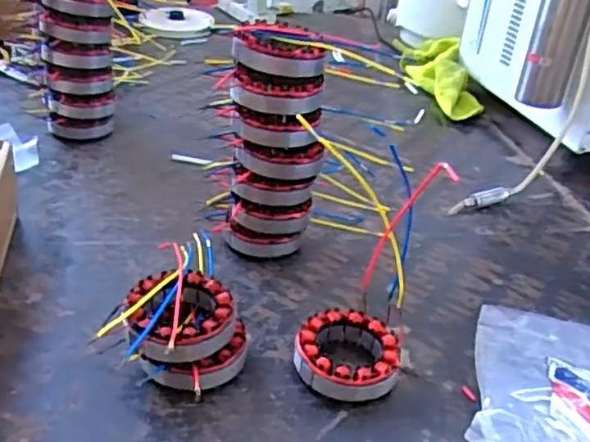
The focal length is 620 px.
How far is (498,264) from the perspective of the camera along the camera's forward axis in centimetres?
69.2

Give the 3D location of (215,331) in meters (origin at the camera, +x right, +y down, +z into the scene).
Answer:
(-0.061, 0.083, 0.469)

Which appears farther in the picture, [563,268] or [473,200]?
[473,200]

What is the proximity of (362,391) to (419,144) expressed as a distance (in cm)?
54.3

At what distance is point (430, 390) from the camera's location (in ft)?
1.71

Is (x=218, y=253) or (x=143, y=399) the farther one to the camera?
(x=218, y=253)

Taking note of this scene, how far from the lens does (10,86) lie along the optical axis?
95.5cm

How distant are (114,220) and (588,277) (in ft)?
1.72

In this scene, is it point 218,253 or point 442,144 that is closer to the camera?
point 218,253

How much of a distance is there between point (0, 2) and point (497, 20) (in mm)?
845

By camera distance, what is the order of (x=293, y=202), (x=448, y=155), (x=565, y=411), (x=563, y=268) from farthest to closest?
(x=448, y=155), (x=563, y=268), (x=293, y=202), (x=565, y=411)

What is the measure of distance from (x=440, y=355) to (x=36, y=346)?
34.7 centimetres

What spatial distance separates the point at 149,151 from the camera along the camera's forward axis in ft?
2.77

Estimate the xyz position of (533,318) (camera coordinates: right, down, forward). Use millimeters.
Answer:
(232, 95, 611)

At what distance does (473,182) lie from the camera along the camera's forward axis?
0.84 metres

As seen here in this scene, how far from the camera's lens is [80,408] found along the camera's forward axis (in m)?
0.46

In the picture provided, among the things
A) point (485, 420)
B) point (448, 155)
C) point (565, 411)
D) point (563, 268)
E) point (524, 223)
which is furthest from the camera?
point (448, 155)

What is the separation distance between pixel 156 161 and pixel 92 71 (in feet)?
0.47

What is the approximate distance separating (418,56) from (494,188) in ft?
1.51

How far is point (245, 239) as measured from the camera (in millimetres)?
636

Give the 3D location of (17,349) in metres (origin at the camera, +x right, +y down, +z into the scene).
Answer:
(-0.227, 0.105, 0.503)

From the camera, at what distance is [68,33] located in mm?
768

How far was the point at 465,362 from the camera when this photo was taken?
0.55 meters
